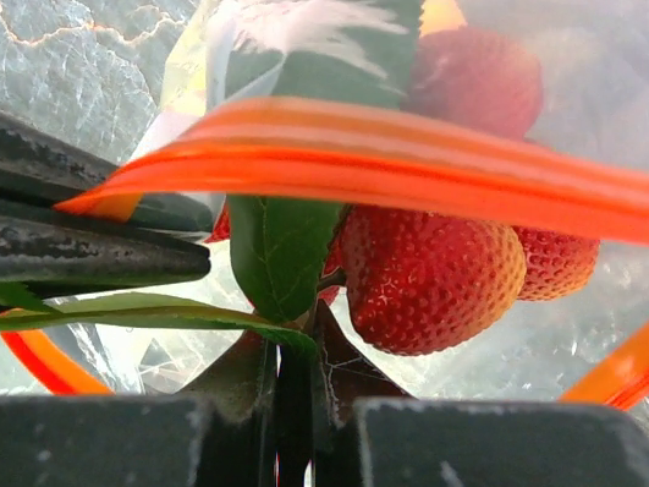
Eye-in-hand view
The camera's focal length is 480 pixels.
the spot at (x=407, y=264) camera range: 0.090 m
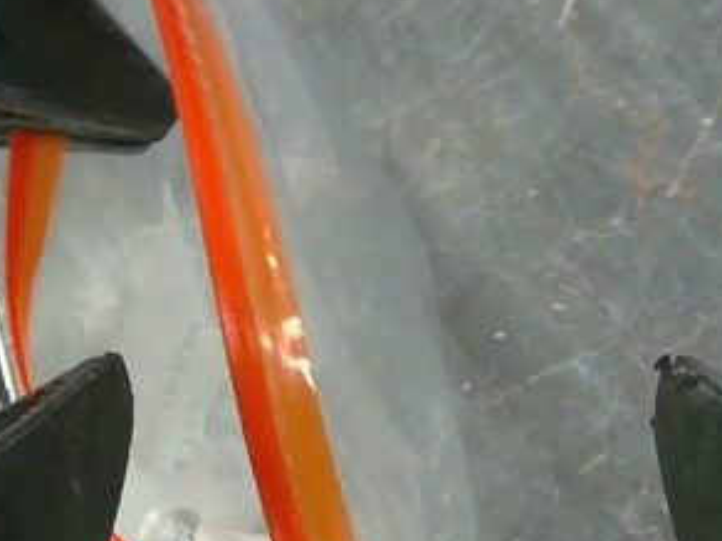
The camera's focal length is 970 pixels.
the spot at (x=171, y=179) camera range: 0.446 m
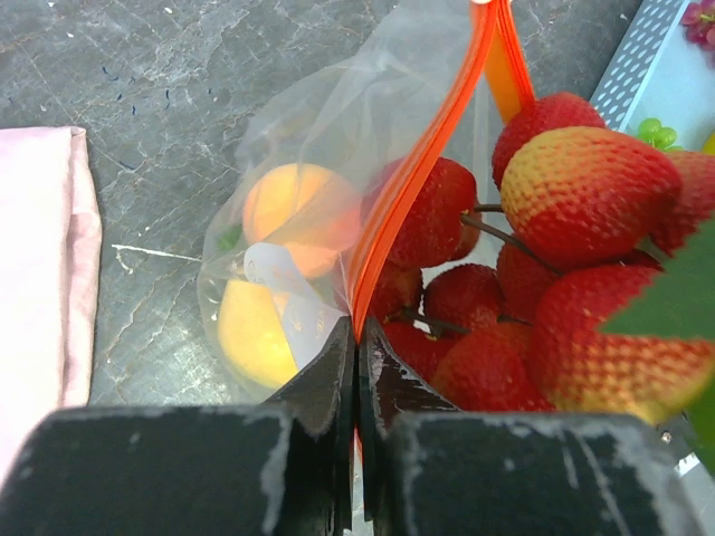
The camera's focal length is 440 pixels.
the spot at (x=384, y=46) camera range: 0.368 m
